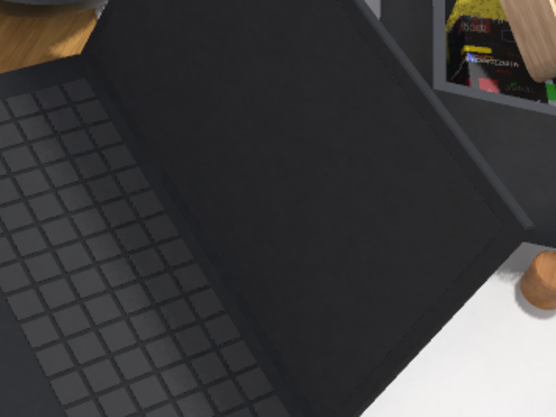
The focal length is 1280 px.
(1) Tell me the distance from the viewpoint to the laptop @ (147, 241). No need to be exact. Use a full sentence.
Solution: Seen from the camera, the laptop @ (147, 241) lies at a depth of 75 cm.
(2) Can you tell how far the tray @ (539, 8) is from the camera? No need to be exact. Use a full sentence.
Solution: From the viewpoint of this photo, the tray @ (539, 8) is 81 cm away.
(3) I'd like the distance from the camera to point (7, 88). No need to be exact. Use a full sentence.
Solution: From the look of it, point (7, 88) is 80 cm from the camera.
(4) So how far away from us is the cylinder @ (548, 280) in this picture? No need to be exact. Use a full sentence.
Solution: The camera's distance to the cylinder @ (548, 280) comes out to 79 cm.
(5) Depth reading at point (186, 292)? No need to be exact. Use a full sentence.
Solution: The camera's distance to point (186, 292) comes out to 74 cm.
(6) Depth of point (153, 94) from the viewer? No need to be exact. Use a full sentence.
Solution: In camera coordinates, point (153, 94) has a depth of 78 cm.
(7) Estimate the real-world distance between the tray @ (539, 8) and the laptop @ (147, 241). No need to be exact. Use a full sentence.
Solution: The vector from the tray @ (539, 8) to the laptop @ (147, 241) has a length of 29 cm.
